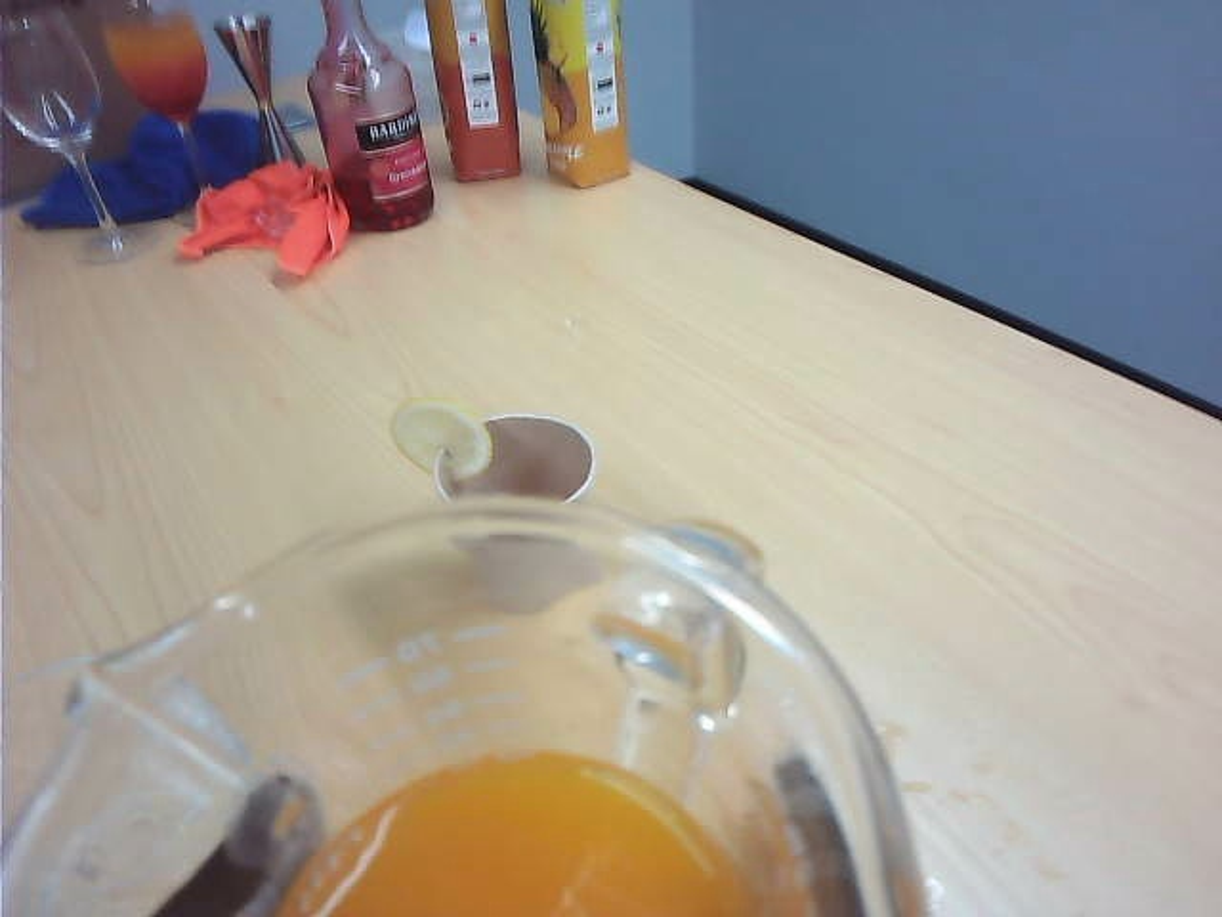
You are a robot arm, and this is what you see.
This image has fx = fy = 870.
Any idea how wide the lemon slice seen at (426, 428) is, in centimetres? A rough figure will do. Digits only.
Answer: 5
